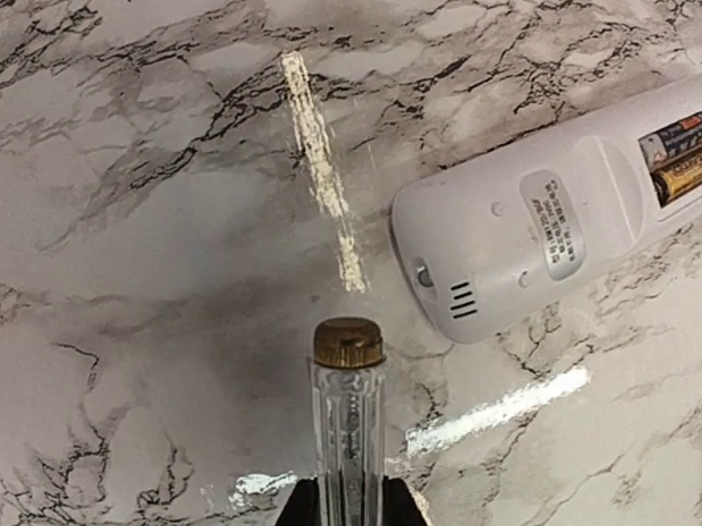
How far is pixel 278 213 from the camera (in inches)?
4.65

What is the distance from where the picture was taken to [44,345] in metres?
0.11

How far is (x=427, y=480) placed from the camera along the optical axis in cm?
12.6

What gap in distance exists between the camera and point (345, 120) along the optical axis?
11.9cm

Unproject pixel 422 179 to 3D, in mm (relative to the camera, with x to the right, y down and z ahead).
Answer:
(19, -22, 115)

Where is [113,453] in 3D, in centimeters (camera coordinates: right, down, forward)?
(-7.4, 5.9, 11.6)

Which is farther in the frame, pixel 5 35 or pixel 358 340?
pixel 5 35

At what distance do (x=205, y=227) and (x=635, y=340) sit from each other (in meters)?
0.14

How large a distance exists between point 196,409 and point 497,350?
89mm

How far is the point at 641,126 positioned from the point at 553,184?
0.04 m

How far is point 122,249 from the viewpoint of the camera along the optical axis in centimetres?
11.4

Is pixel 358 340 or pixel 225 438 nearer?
pixel 358 340

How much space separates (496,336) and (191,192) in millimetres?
96

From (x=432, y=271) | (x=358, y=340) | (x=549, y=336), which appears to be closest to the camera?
(x=358, y=340)

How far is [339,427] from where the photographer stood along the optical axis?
0.288ft

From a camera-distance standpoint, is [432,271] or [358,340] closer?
[358,340]

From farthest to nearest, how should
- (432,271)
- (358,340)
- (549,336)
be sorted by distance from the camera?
(549,336) → (432,271) → (358,340)

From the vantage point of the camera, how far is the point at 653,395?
13.3cm

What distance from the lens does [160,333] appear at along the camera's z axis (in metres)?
0.12

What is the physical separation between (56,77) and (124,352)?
0.288 ft

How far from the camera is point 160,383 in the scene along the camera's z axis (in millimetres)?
117

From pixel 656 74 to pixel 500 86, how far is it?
7.0cm

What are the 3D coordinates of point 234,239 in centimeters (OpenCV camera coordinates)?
(-3.1, -0.6, 11.7)
